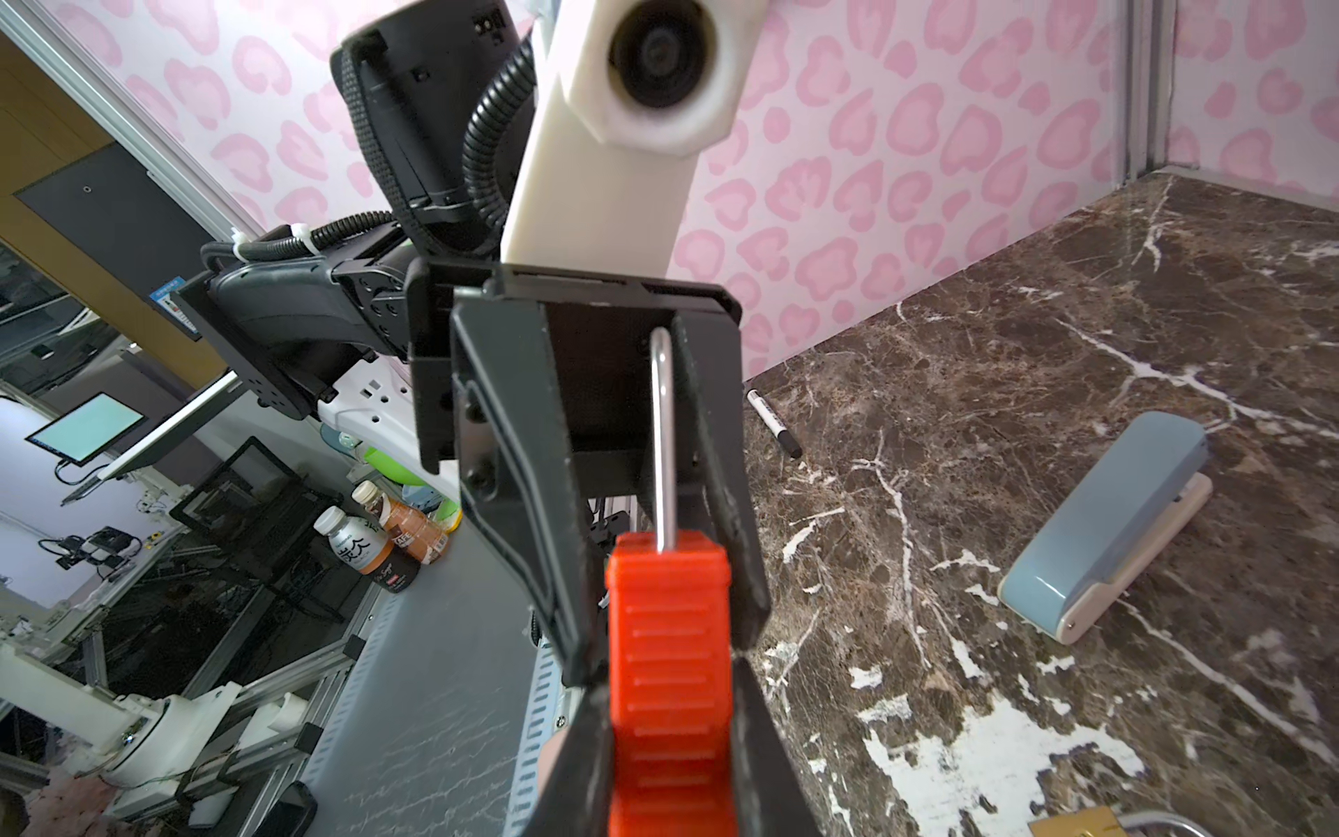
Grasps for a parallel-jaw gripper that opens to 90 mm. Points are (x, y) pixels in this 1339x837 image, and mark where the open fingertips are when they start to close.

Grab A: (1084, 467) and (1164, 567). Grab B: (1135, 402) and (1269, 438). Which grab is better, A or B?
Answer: A

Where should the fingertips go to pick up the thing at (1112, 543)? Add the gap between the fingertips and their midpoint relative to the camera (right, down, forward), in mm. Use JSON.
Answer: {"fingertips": [[1058, 499], [1167, 559]], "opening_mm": 62, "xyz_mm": [288, 65, 306]}

